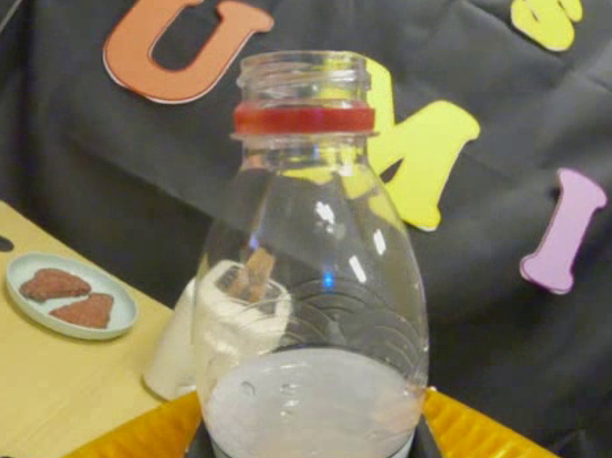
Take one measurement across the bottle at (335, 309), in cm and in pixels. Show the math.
Physical span ≈ 5.4 cm
Opposite edges: (194, 309), (424, 309)
Span in pixels = 424 - 194 = 230 px
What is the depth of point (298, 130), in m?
0.087
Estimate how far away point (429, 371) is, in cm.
82.2
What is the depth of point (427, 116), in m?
0.828
